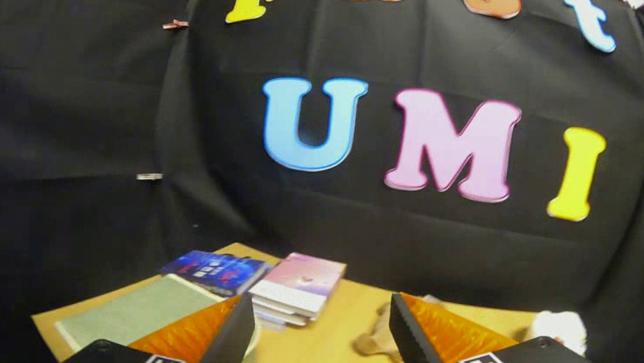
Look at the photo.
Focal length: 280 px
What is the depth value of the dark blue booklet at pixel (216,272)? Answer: Approximately 674 mm
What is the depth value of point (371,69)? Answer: Approximately 774 mm
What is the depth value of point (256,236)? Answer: Approximately 1091 mm
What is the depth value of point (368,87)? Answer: Approximately 787 mm
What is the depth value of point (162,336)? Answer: Approximately 89 mm
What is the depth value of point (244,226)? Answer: Approximately 1113 mm
